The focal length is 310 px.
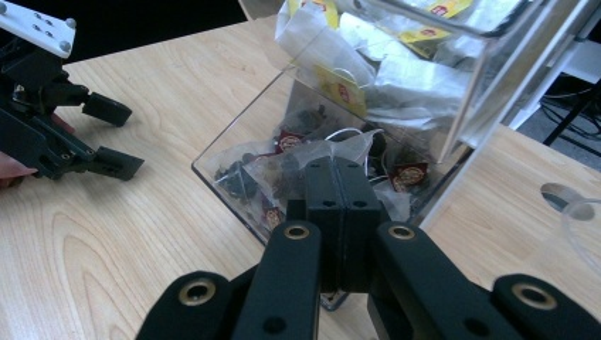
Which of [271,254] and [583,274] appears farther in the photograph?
[583,274]

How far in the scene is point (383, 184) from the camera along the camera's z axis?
170 millimetres

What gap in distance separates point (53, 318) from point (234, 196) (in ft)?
0.467

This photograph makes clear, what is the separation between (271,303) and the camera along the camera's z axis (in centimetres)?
5.3

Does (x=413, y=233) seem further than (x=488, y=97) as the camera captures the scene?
No

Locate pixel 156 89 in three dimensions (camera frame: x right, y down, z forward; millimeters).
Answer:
(-182, -103, 391)

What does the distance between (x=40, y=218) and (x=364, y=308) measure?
26.9 centimetres

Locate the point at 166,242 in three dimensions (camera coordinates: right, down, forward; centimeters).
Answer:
(-10.6, 5.8, 24.5)

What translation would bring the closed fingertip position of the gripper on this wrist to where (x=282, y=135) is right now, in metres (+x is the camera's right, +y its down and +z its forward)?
(-0.021, -0.033, 0.106)

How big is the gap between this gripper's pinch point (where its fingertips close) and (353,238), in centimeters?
3.2

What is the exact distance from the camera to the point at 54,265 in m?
0.225

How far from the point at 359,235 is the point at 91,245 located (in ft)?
0.788

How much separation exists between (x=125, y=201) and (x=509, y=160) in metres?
0.412

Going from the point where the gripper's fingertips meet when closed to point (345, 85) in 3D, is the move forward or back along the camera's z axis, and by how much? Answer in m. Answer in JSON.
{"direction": "forward", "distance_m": 0.039}

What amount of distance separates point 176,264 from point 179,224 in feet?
0.119

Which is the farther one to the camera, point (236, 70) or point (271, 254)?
point (236, 70)

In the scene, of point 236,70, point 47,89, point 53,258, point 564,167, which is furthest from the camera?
point 236,70

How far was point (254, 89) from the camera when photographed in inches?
16.19

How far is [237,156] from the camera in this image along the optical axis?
215 millimetres

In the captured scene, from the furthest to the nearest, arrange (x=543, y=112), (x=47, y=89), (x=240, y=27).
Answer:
1. (x=543, y=112)
2. (x=240, y=27)
3. (x=47, y=89)

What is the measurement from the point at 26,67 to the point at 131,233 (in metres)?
0.139

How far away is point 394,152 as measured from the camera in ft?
0.620

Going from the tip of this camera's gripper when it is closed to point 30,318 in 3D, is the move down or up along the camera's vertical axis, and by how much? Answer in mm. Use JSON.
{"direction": "down", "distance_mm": 88}

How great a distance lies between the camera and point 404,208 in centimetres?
16.2

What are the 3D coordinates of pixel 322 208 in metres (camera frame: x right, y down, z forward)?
(0.006, 0.010, 0.082)

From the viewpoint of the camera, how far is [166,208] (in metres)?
0.268

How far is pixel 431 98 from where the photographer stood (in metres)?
0.126
